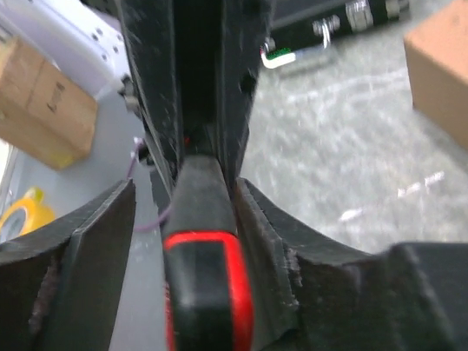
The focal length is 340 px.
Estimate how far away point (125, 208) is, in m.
0.131
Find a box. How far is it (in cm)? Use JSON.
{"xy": [21, 97], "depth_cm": 59.5}
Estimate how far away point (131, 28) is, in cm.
13.9
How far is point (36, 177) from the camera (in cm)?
78.1
